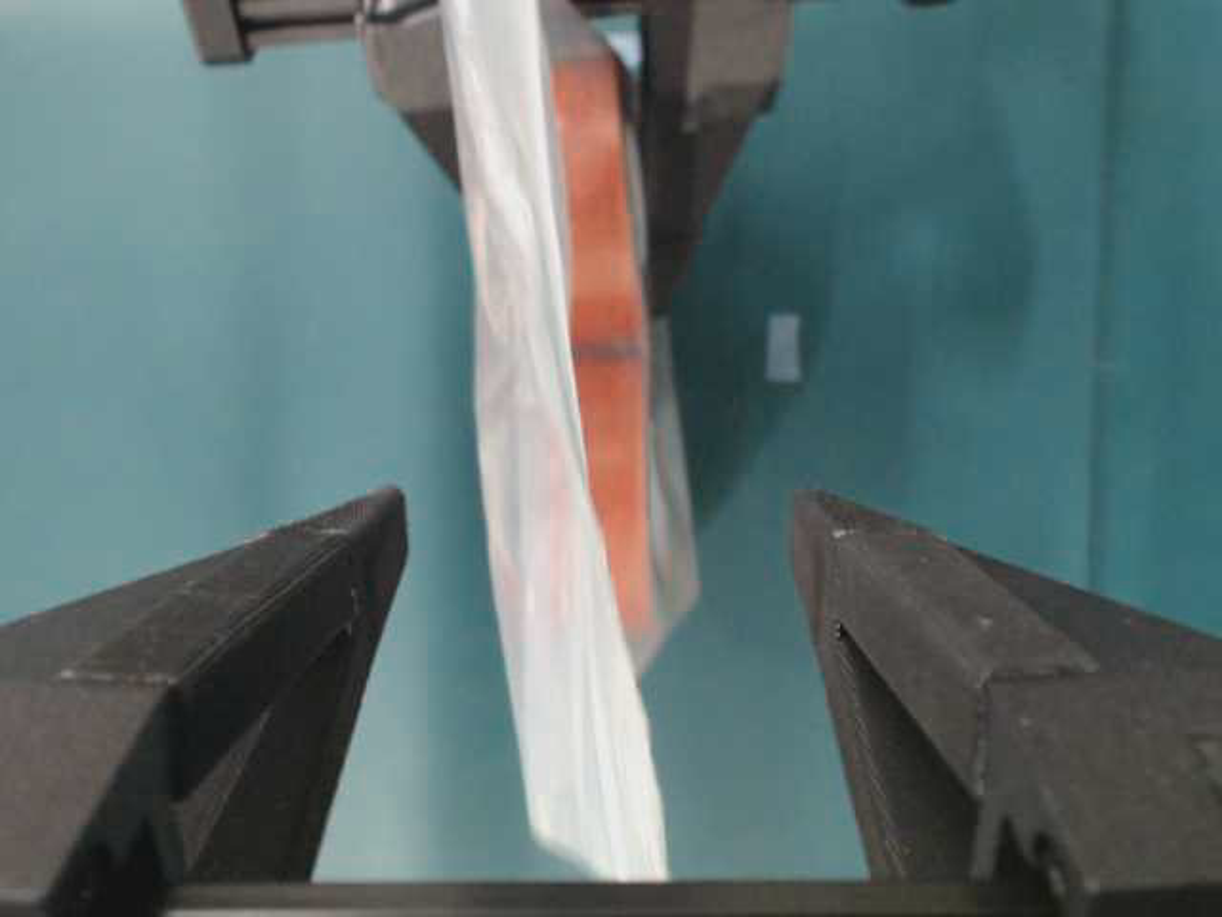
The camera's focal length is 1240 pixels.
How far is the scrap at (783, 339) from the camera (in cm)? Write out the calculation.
Actual size ≈ 2.0 cm
Edges: (783, 312), (783, 384)
Apparent size = 384 - 312 = 72 px
Depth = focal length * actual size / apparent size = 1240 * 2.0 / 72 = 34.4 cm
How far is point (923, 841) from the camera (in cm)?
11.7
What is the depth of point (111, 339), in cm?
35.5
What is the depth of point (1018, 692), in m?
0.089
